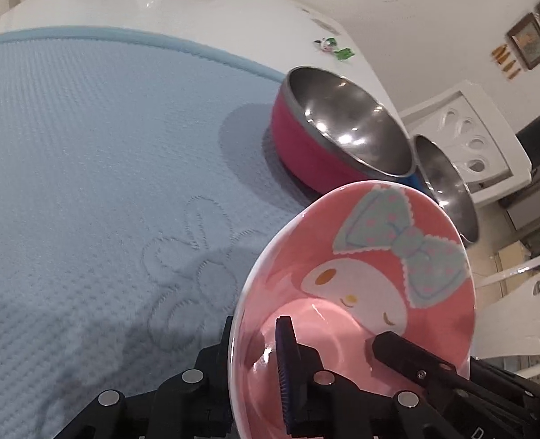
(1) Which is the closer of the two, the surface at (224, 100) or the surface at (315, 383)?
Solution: That's the surface at (315, 383).
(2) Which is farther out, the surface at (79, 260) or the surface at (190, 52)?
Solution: The surface at (190, 52) is further away.
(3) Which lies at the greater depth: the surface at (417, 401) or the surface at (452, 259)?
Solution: The surface at (452, 259).
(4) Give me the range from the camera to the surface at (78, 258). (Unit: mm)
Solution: Depth: 115 mm.
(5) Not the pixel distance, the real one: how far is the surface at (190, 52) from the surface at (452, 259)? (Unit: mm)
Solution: It's about 287 mm.
